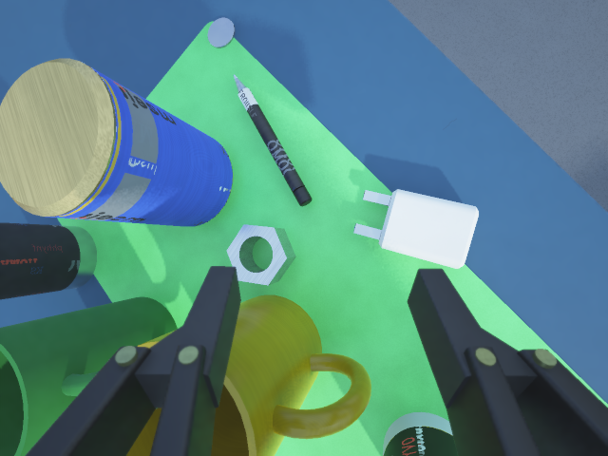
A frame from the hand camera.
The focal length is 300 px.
The can at (105,152) appears at a camera distance of thirteen centimetres.
The range from the camera to the spot at pixel (347,121) is twenty-one centimetres.
The Euclidean distance from the spot at pixel (387,318) to the nut at (246,259) measures ten centimetres.
The nut at (246,259) is at a depth of twenty-one centimetres.
